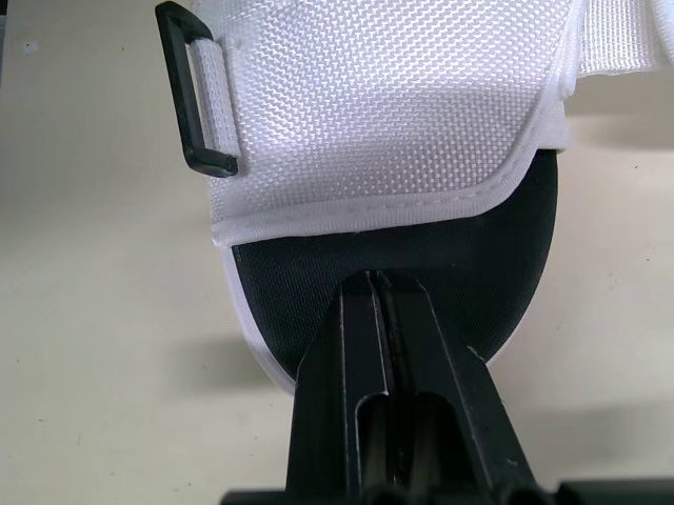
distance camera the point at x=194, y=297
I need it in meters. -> 0.112 meters
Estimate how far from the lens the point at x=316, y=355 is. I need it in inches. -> 2.7 inches
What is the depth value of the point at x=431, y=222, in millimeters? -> 98 millimeters
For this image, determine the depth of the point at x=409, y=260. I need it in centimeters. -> 10.2 centimeters
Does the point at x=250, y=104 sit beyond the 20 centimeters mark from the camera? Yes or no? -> no
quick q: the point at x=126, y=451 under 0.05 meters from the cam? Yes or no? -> no
